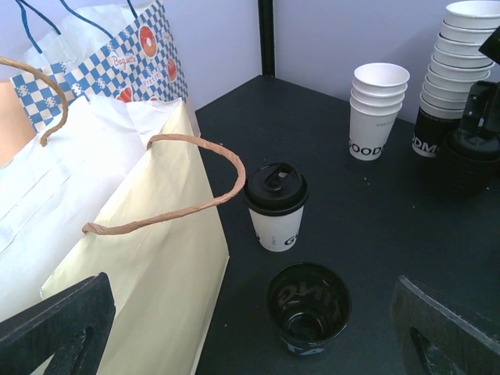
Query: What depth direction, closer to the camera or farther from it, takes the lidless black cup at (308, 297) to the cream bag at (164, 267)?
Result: closer
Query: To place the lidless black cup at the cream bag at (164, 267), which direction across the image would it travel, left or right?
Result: left
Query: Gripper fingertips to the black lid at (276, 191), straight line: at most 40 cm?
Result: yes
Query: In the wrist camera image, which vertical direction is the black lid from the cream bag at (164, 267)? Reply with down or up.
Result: up
